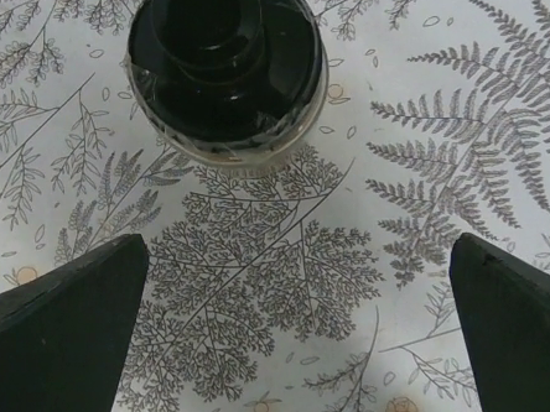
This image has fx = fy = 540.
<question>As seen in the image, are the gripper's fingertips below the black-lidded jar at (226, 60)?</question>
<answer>Yes.</answer>
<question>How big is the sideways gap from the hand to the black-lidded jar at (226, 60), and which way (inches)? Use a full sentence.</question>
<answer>Taken left-right from the claw, the black-lidded jar at (226, 60) is located 0.7 in to the left.</answer>
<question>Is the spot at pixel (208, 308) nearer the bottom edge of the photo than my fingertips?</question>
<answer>Yes.</answer>
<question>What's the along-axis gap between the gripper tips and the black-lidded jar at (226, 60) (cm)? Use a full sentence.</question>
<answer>Along the gripper's pointing direction, the black-lidded jar at (226, 60) lies ahead of the fingertips by 2.4 cm.</answer>
